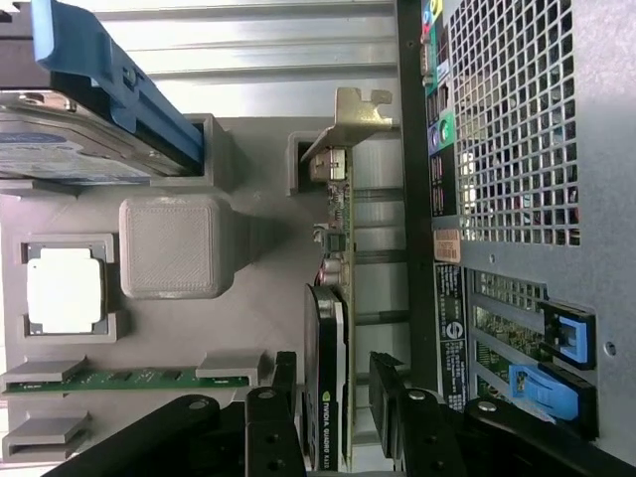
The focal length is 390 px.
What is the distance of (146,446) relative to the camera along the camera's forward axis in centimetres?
7.9

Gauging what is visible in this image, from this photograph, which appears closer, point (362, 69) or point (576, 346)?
point (576, 346)

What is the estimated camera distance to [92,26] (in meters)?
0.09

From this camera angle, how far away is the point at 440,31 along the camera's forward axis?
204mm

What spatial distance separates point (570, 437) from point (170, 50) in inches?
10.79

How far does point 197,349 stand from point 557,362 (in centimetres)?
19.8

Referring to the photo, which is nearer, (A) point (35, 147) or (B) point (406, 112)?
(A) point (35, 147)

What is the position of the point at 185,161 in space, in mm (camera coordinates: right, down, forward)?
(-62, -39, 185)

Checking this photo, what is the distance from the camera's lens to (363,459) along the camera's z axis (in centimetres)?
26.0

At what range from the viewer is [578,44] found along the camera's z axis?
0.350 ft

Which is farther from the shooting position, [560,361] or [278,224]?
[278,224]

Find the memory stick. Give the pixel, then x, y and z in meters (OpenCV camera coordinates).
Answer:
[130, 378], at (-0.111, 0.080, 0.231)

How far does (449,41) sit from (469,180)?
7.2 centimetres

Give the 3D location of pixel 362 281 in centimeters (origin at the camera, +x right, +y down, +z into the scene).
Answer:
(2.9, 2.5, 25.5)

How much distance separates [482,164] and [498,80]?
34 millimetres

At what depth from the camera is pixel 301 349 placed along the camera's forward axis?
0.822 feet

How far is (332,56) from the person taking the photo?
0.815 feet

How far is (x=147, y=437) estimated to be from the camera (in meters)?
0.08
